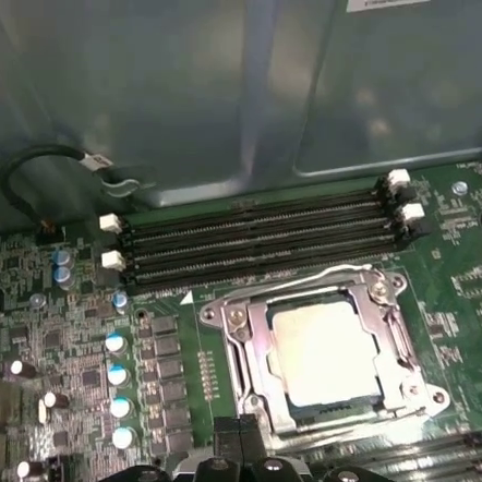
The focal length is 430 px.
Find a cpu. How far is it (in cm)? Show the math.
Location: (323, 351)
Endpoints: (313, 305), (332, 403)
Size in the image = √((332 − 313)² + (403 − 305)²) = 100 px
True size ≈ 4.4 cm
Distance = focal length × true size / size in the image = 430 × 4.4 / 100 = 18.9 cm
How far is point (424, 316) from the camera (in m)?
0.206
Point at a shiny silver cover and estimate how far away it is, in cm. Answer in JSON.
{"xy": [241, 353], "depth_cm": 19.6}
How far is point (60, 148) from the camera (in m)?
0.178
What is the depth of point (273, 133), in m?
0.196
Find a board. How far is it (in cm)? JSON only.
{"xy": [73, 349], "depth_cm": 20.3}
